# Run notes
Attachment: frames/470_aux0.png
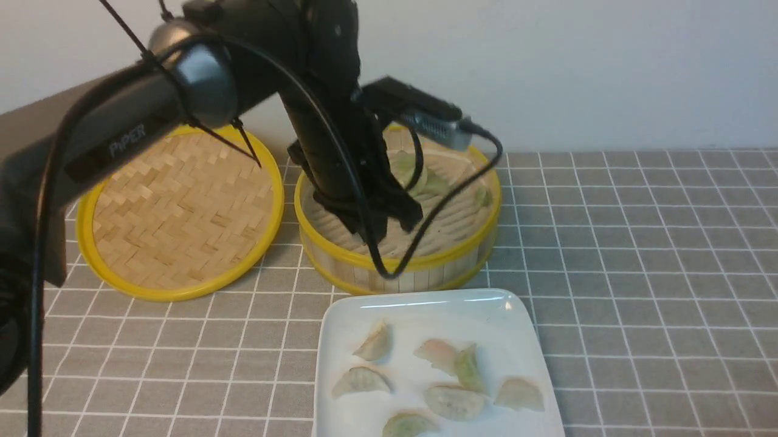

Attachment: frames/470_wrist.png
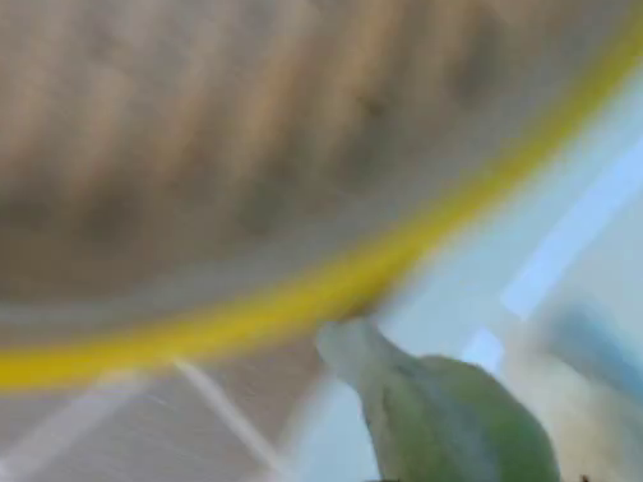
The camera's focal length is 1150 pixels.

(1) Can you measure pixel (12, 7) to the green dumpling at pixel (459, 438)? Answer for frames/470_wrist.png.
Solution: 5.8in.
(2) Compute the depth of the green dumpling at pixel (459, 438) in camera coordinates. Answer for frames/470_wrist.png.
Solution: 4.3in.
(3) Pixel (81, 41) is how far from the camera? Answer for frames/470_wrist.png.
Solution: 8.8in.
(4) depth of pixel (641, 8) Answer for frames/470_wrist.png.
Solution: 8.2in.
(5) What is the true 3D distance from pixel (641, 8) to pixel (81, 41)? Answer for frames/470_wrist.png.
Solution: 4.1in.
